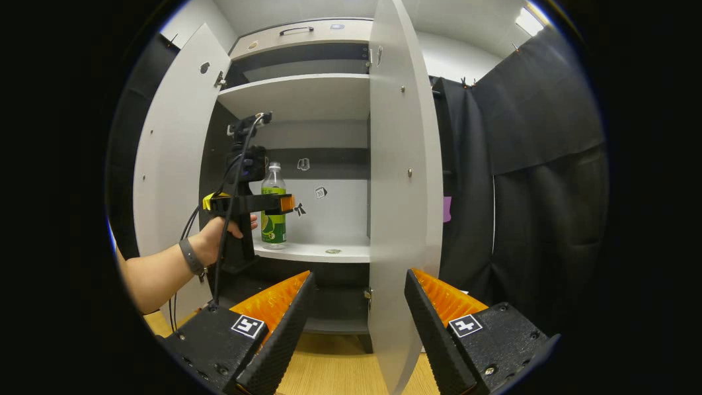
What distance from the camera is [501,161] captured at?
2.784 ft

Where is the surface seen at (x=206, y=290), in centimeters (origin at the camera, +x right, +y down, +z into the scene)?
(-46.5, 32.8, 42.3)

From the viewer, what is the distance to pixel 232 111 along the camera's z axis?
56.9 centimetres

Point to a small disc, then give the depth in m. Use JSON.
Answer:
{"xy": [332, 251], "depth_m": 0.453}

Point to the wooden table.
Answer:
(342, 380)

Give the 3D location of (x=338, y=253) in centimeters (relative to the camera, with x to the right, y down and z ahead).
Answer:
(-3.0, 14.4, 43.8)

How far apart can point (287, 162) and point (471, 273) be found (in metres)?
1.185

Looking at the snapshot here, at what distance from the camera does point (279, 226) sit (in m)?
0.491

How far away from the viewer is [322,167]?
0.759 metres

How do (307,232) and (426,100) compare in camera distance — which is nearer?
(426,100)

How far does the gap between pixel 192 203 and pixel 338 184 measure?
53.4 cm

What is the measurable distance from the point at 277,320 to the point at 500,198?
118.2cm

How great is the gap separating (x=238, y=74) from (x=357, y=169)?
679mm

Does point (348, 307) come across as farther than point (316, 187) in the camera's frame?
No

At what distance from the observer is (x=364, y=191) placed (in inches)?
29.76

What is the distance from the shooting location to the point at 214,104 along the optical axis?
45.3 centimetres

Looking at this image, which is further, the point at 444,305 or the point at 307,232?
the point at 307,232

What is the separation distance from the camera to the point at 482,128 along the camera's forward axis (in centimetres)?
93.2

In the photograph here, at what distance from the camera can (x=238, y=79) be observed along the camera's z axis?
530mm
